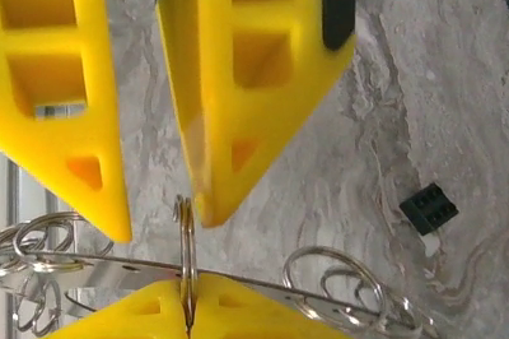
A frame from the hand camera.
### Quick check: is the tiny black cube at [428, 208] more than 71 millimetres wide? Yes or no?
no

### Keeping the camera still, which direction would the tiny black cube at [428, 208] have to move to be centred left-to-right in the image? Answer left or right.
left

